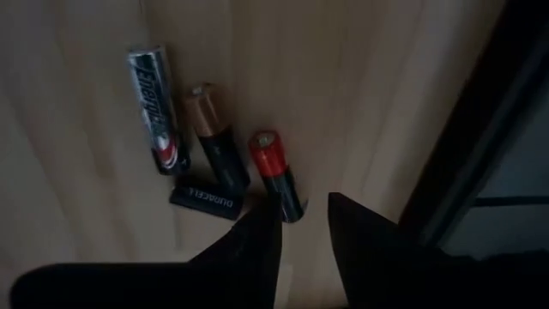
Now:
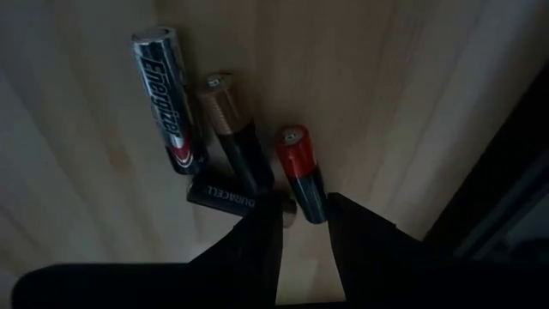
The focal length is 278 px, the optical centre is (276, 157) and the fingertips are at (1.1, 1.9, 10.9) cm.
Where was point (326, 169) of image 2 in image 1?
[297, 170]
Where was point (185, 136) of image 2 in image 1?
[170, 138]
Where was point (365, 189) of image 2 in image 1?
[333, 187]
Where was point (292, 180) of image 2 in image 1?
[266, 180]
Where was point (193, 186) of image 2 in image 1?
[175, 188]
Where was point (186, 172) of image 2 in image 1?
[169, 172]
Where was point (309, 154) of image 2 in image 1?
[281, 156]
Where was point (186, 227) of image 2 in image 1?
[166, 229]
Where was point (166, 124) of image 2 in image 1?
[154, 127]
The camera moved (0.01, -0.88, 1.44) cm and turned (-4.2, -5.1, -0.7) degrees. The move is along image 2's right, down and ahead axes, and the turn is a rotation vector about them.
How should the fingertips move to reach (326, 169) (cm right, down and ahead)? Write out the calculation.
Match in image 1: (297, 170)
Lens distortion: small
With the camera's turn undone = (297, 170) rotated by (4.2, 5.1, 0.7) degrees = (322, 150)
Disparity in y = 150 - 169 = -19 px
Pixels from centre = 150 - 157 = -7 px
Depth = (focal length · move down - pixels from centre · move ahead) / disparity = (278 · (-0.88) - (-7) · 1.44) / (-19) = (-244.64 - (-10.08)) / (-19) = -234.56 / (-19) = 12.3 cm
Right of the camera = (x - centre x) · depth / focal length = (326 - 276) · 12.3 / 278 = 2.2 cm
Down from the camera = (y - centre y) · depth / focal length = (169 - 157) · 12.3 / 278 = 0.5 cm
Offset = (right, down, depth) - fingertips = (2.2, 0.5, 12.3) - (1.1, 1.9, 10.9) = (1.1, -1.4, 1.4) cm
Between the fingers? no
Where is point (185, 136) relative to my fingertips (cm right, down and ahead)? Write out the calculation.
Match in image 1: (170, 138)
Lens distortion: small
With the camera's turn undone = (170, 138) rotated by (4.2, 5.1, 0.7) degrees = (197, 117)
Disparity in y = 117 - 136 = -19 px
Pixels from centre = 117 - 157 = -40 px
Depth = (focal length · move down - pixels from centre · move ahead) / disparity = (278 · (-0.88) - (-40) · 1.44) / (-19) = (-244.64 - (-57.6)) / (-19) = -187.04 / (-19) = 9.8 cm
Right of the camera = (x - centre x) · depth / focal length = (185 - 276) · 9.8 / 278 = -3.2 cm
Down from the camera = (y - centre y) · depth / focal length = (136 - 157) · 9.8 / 278 = -0.7 cm
Offset = (right, down, depth) - fingertips = (-3.2, -0.7, 9.8) - (1.1, 1.9, 10.9) = (-4.3, -2.6, -1.1) cm
Between the fingers? no
